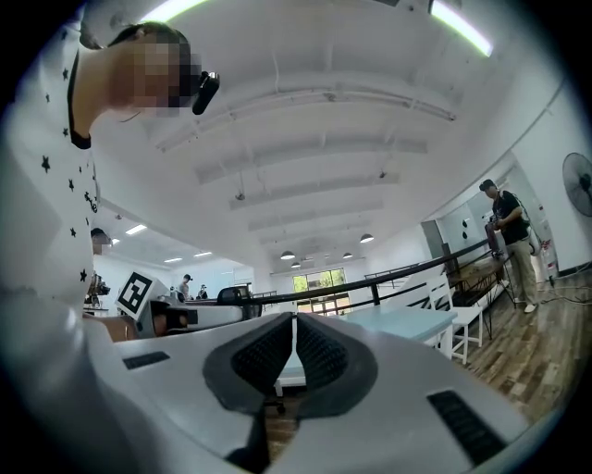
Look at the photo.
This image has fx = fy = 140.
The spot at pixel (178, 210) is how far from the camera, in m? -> About 2.252 m.
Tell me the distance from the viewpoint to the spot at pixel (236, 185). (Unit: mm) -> Approximately 3379 mm.
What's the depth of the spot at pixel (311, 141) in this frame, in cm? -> That's 252.1 cm.
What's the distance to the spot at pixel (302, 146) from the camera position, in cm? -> About 263.3 cm from the camera.
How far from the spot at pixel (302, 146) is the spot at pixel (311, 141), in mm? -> Close to 228 mm.
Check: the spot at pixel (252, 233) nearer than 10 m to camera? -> yes
